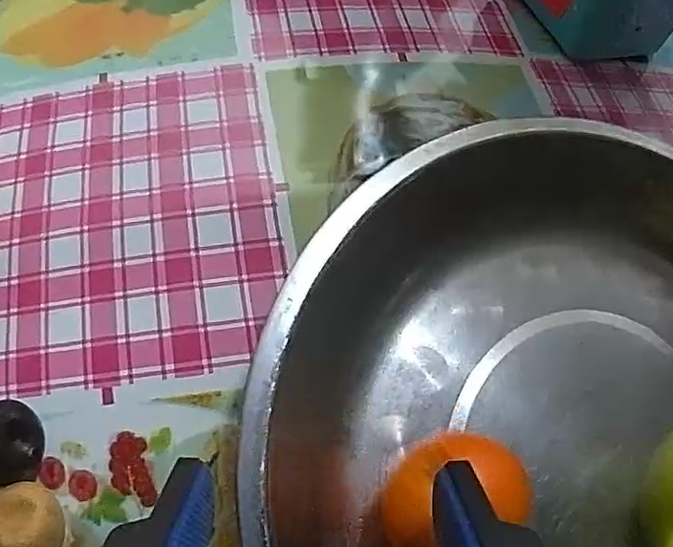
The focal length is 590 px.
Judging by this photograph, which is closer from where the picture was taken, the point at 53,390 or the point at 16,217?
the point at 53,390

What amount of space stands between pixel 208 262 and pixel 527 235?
0.11m

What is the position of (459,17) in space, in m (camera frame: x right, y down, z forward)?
(0.057, -0.119, 0.249)

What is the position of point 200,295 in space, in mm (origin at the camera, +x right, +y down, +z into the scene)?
(-42, 7, 180)

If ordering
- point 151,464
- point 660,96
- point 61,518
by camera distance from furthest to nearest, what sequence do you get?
point 660,96, point 151,464, point 61,518

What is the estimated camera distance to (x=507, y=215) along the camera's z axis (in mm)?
195

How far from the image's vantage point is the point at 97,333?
0.17 meters

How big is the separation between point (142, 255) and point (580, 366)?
0.493ft

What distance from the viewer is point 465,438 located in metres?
0.15

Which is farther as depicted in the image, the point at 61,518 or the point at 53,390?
the point at 53,390

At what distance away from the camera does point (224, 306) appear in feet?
0.59

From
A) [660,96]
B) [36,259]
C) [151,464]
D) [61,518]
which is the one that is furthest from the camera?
[660,96]

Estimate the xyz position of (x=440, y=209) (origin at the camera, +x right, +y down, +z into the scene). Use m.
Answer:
(0.032, -0.020, 0.181)

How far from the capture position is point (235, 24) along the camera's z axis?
0.23 meters

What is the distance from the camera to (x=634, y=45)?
24.3 centimetres

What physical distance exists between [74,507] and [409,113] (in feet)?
0.59

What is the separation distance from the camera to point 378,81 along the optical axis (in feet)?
0.74

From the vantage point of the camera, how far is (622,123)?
0.24m

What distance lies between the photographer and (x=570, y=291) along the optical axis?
19.6 cm

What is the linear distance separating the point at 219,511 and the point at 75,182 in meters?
0.12

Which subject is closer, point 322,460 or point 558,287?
point 322,460

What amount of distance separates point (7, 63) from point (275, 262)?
5.92 inches

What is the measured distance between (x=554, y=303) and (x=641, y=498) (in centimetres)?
7.3
